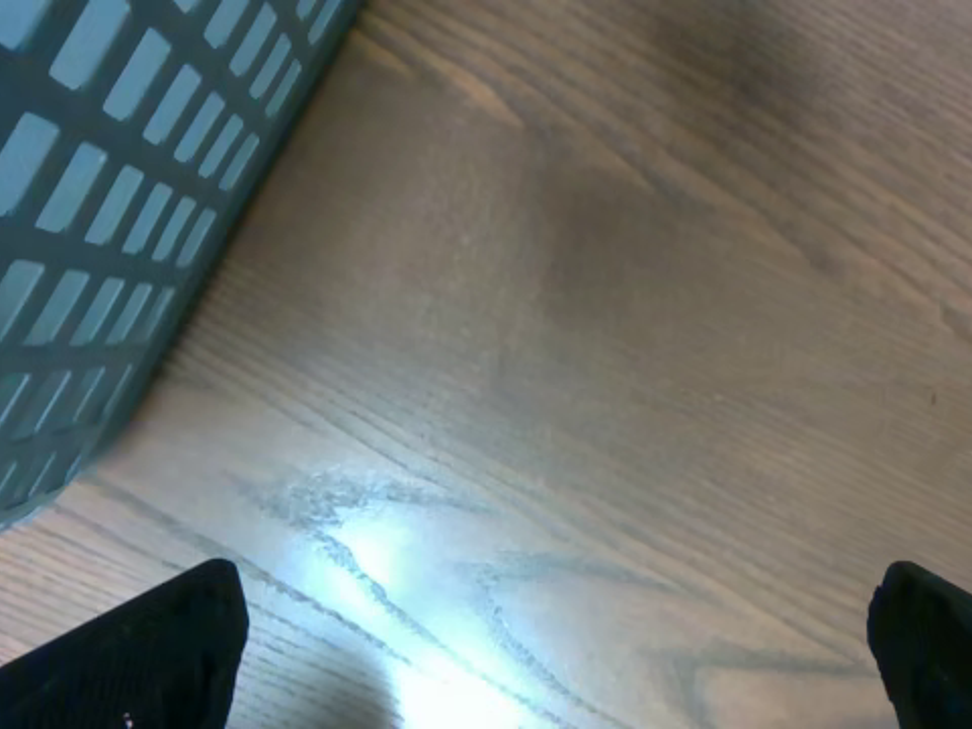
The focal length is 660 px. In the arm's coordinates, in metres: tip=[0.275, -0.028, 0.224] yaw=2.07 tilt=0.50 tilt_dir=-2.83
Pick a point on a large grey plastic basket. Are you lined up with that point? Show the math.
Large grey plastic basket: at (98, 110)
Spot straight below the gripper: (505, 448)
Gap right in the image ≈ -0.115 m
Gap up in the image ≈ 0.105 m
Image right, in the arm's axes = (cos(yaw), sin(yaw)) = (cos(2.07), sin(2.07)) = (-0.479, 0.878)
Image up, in the arm's axes = (-sin(yaw), cos(yaw)) = (-0.878, -0.479)
Move = gap right · image right + gap up · image up = -0.115 · (-0.479, 0.878) + 0.105 · (-0.878, -0.479) = (-0.037, -0.151) m
New position = tip + move = (0.275, -0.028) + (-0.037, -0.151) = (0.238, -0.179) m
Length of the move = √((-0.037)² + (-0.151)²) = 0.155 m
Lined up (within 0.02 m)? 0.155 ≥ 0.02, so no
